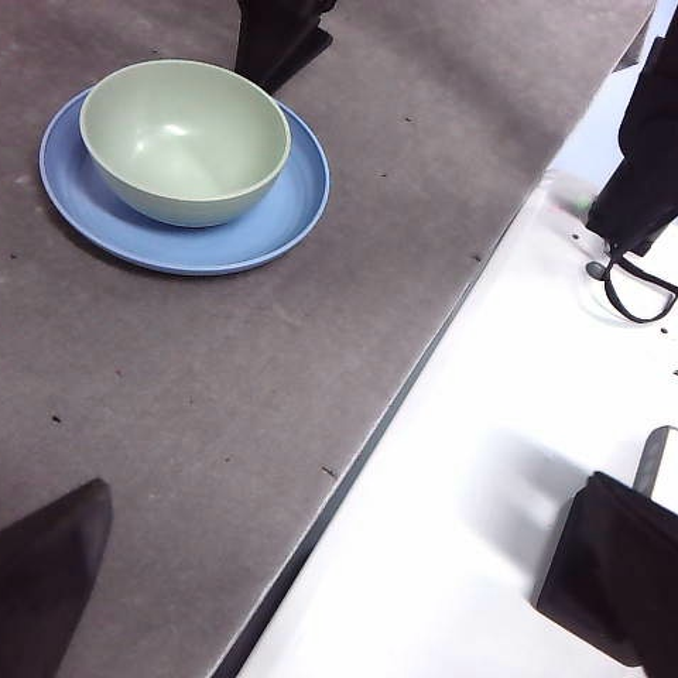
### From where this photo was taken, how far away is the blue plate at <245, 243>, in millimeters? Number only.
457

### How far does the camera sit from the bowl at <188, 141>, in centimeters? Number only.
48.7

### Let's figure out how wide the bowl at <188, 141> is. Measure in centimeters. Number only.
13.5

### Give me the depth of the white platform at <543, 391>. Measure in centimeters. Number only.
44.9

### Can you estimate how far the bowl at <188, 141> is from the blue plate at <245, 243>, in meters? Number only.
0.098

